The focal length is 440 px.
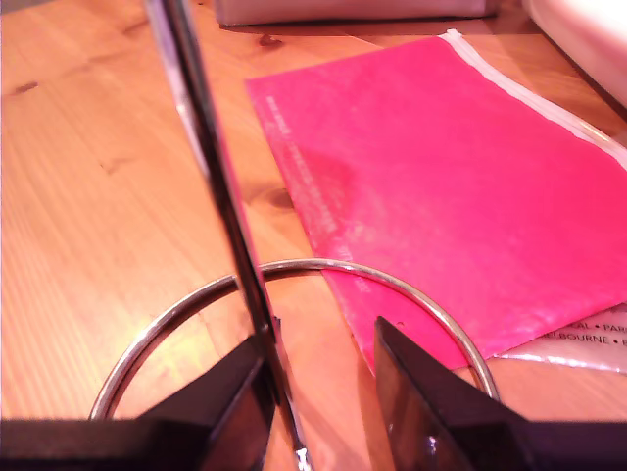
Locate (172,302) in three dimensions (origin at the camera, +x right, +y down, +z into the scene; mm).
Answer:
(-63, 28, 190)

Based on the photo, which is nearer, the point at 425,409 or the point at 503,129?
the point at 425,409

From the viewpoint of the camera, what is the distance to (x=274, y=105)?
301 millimetres

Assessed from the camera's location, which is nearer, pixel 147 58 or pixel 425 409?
pixel 425 409

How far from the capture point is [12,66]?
40.0cm

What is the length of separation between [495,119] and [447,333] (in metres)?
0.155

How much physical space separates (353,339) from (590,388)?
8.1 cm

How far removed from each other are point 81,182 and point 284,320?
16.2 centimetres

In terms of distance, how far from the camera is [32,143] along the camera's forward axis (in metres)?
0.297

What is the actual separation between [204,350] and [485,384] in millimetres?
103

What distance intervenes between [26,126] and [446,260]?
30.3 centimetres

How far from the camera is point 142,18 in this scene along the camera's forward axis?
1.512 feet

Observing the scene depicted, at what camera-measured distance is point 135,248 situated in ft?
0.707

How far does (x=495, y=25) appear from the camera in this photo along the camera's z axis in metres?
0.373

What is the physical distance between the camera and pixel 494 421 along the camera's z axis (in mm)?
77

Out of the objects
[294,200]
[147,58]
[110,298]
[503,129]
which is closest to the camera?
[110,298]

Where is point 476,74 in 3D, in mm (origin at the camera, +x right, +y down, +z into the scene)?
(108, -113, 307)

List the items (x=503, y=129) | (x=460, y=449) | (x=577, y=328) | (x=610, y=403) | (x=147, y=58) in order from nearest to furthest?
(x=460, y=449)
(x=610, y=403)
(x=577, y=328)
(x=503, y=129)
(x=147, y=58)

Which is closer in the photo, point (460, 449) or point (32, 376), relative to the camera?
point (460, 449)

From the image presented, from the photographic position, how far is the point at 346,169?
24.4 cm

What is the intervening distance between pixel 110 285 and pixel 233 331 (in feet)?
0.216

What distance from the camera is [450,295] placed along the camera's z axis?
178mm

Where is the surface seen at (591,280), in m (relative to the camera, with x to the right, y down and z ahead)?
(0.107, 0.017, 0.176)
